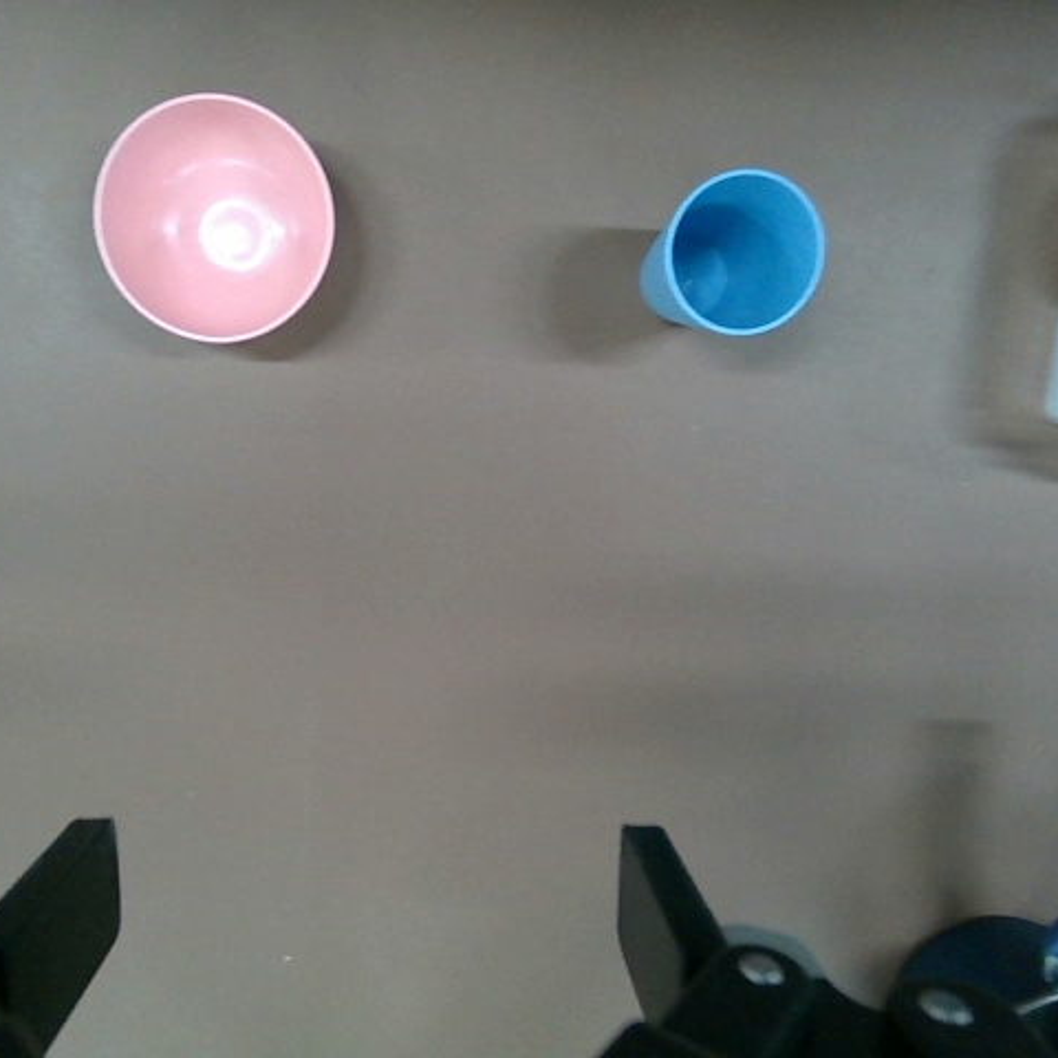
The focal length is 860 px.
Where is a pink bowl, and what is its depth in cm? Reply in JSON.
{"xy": [214, 208], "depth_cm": 51.8}
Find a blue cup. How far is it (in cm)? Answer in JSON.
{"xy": [732, 265], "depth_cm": 52.8}
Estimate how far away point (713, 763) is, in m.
0.599
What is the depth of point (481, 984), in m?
0.627
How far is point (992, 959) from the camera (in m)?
0.581
